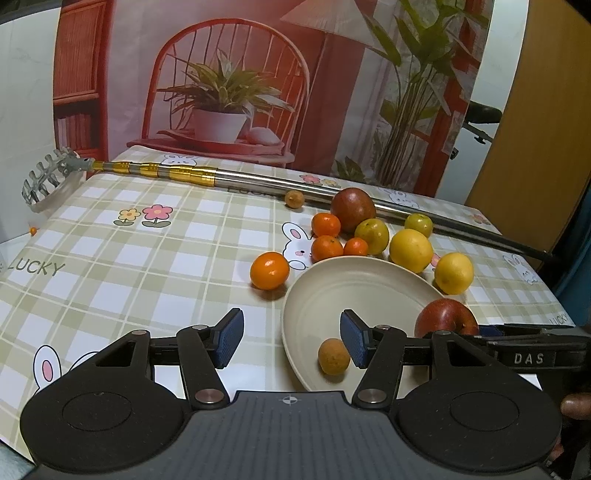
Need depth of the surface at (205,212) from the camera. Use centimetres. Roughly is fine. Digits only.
36
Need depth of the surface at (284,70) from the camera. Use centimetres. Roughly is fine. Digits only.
57
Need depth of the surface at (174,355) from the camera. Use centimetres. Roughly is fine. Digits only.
9
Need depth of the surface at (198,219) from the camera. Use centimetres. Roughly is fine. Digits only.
34
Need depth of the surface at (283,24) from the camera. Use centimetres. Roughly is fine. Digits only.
49
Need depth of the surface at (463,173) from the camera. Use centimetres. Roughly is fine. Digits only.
105
